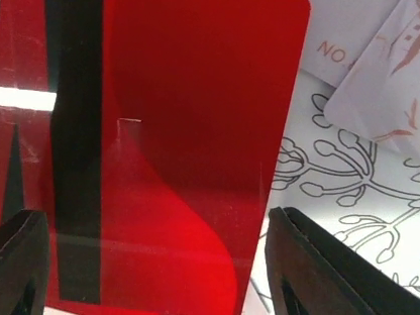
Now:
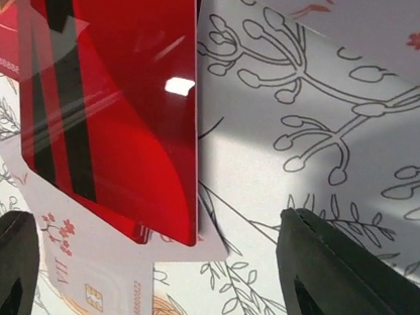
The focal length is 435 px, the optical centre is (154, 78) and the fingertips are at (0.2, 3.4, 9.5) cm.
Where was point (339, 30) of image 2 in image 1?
[417, 149]
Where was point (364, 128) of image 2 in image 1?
[416, 217]
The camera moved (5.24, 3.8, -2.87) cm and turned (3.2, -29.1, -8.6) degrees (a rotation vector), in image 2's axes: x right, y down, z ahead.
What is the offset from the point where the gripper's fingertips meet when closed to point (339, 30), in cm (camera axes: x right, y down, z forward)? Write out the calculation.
In image 1: (417, 149)
Lens distortion: small
With the camera's turn undone = (417, 149) rotated by (-3.2, 29.1, 8.6) degrees = (893, 328)
Shift in x = 893 - 339 = 554 px
Pixels from centre = 893 - 154 = 739 px
Depth = (focal length * move right - pixels from centre * move ahead) / shift = (435 * 5.24 - 739 * (-2.87)) / 554 = (2279.4 - (-2120.93)) / 554 = 4400.33 / 554 = 7.9 cm
Right of the camera = (x - centre x) * depth / focal length = (339 - 154) * 7.9 / 435 = 3.4 cm
Down from the camera = (y - centre y) * depth / focal length = (30 - 78) * 7.9 / 435 = -0.9 cm
From the fingertips = (right, down, depth) - fingertips = (3.4, -0.9, 7.9) - (0.2, 3.4, 9.5) = (3.2, -4.3, -1.6) cm
Would the fingertips close on that exact spot? no
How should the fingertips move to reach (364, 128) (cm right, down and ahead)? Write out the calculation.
In image 1: (416, 217)
Lens distortion: small
With the camera's turn undone = (416, 217) rotated by (-3.2, 29.1, 8.6) degrees = (875, 445)
Shift in x = 875 - 364 = 511 px
Pixels from centre = 875 - 154 = 721 px
Depth = (focal length * move right - pixels from centre * move ahead) / shift = (435 * 5.24 - 721 * (-2.87)) / 511 = (2279.4 - (-2069.27)) / 511 = 4348.67 / 511 = 8.5 cm
Right of the camera = (x - centre x) * depth / focal length = (364 - 154) * 8.5 / 435 = 4.1 cm
Down from the camera = (y - centre y) * depth / focal length = (128 - 78) * 8.5 / 435 = 1.0 cm
From the fingertips = (right, down, depth) - fingertips = (4.1, 1.0, 8.5) - (0.2, 3.4, 9.5) = (3.9, -2.4, -1.0) cm
Would the fingertips close on that exact spot? no
